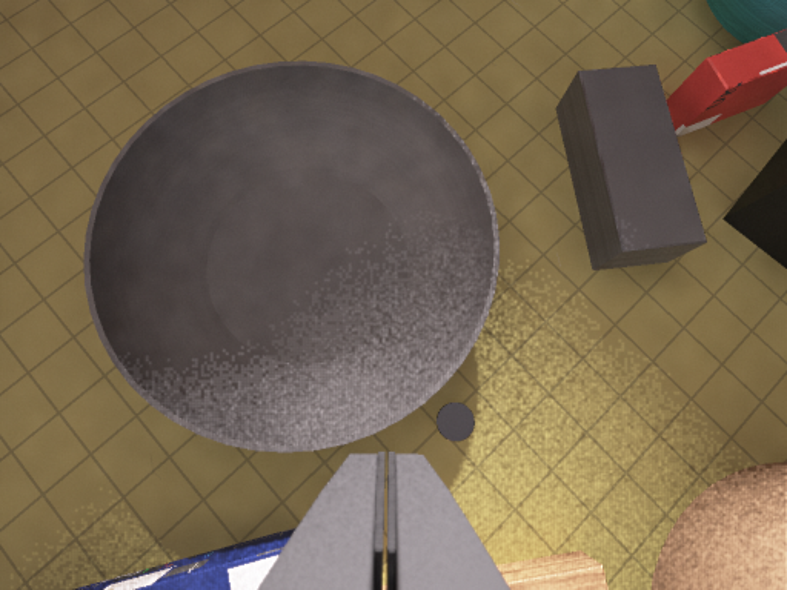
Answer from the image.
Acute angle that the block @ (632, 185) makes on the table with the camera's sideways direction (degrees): 83 deg
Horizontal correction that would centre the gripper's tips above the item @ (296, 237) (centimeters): 9.1 cm
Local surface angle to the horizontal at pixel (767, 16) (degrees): 79 deg
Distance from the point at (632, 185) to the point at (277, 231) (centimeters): 17.2 cm
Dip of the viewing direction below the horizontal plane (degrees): 76 deg
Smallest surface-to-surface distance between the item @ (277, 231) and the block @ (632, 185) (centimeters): 6.1 cm
